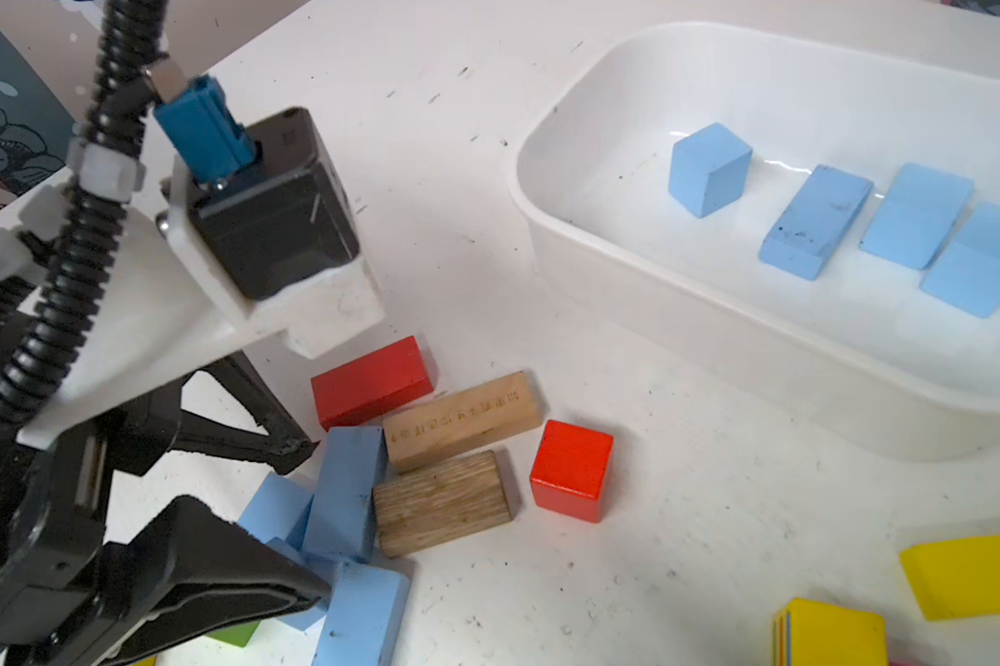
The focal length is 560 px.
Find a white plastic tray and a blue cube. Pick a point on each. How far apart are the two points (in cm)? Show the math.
White plastic tray: pixel (880, 106), depth ≈ 27.5 cm
Blue cube: pixel (924, 202), depth ≈ 25.9 cm
Gap in the image plane ≈ 5.0 cm
Depth gap = 27.5 - 25.9 = 1.6 cm
Distance = sqrt(gap in the image plane^2 + depth gap^2) = sqrt(5.0^2 + 1.6^2) = 5.2 cm
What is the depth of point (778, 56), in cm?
29.0
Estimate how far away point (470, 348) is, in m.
0.310
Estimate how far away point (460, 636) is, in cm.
23.7
